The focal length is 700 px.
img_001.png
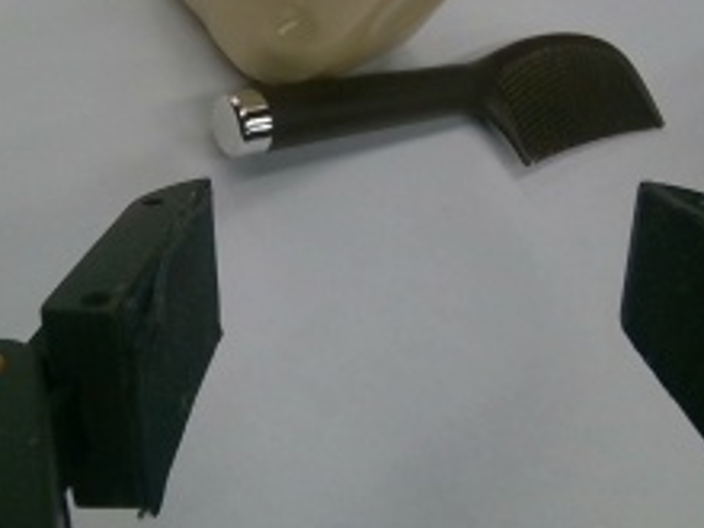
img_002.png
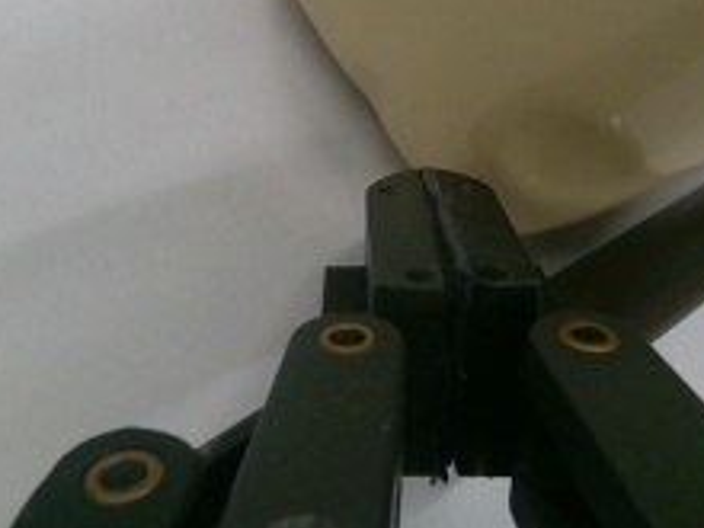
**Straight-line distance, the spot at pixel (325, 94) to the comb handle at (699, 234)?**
Approximately 0.075 metres.

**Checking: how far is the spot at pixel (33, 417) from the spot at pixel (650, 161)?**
Approximately 0.089 metres.

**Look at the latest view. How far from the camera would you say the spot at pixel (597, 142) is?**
Approximately 0.089 metres.

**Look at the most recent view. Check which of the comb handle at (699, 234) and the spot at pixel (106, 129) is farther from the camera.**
The comb handle at (699, 234).

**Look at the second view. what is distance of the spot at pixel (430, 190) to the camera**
Approximately 0.096 metres.

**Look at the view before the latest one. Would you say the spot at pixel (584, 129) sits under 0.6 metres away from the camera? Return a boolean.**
True

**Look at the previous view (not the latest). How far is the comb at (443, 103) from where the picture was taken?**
Approximately 0.240 metres.

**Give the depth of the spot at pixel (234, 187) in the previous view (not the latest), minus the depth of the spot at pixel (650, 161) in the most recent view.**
0.115 metres.

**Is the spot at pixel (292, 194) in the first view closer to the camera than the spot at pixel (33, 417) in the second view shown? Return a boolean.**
False

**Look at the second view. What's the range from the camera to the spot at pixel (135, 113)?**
Approximately 0.111 metres.

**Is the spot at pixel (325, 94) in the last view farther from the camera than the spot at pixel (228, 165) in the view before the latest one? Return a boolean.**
False

